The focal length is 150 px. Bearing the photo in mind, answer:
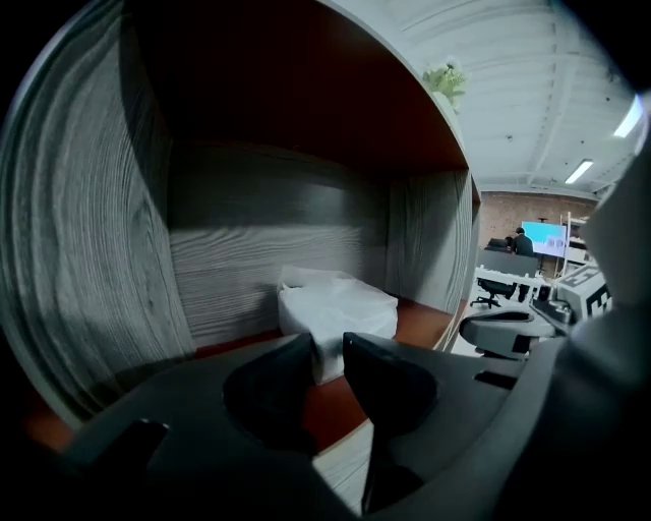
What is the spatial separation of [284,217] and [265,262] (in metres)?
0.05

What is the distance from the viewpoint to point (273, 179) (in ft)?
0.46

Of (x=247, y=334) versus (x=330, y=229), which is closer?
(x=247, y=334)

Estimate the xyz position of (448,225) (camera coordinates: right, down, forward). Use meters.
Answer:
(0.168, -0.049, 0.177)

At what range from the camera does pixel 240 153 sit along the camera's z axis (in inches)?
4.61

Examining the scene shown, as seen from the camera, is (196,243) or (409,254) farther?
(409,254)

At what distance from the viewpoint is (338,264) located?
207 millimetres

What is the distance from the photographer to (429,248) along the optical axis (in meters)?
0.20

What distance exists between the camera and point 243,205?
130mm

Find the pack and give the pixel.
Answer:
(336, 310)

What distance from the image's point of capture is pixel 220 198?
11.7cm

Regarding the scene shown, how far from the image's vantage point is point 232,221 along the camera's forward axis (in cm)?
12.7

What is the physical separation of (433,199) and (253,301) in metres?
0.27

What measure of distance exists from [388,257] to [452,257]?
108 mm

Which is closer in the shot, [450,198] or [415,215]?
[450,198]

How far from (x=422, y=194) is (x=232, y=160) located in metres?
0.25

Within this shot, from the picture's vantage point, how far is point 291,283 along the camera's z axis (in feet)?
0.56

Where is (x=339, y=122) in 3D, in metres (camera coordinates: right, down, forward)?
(0.010, -0.111, 0.099)
